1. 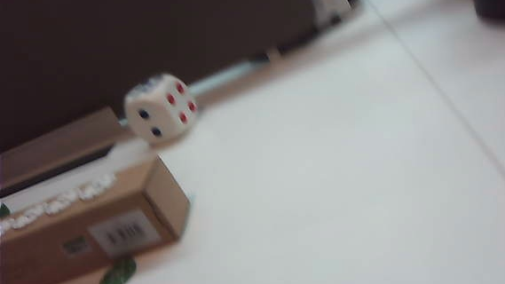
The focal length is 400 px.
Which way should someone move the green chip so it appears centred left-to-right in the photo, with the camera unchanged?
Right.

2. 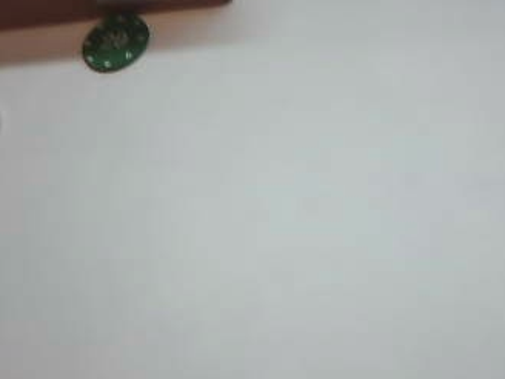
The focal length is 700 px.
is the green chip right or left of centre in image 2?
Left.

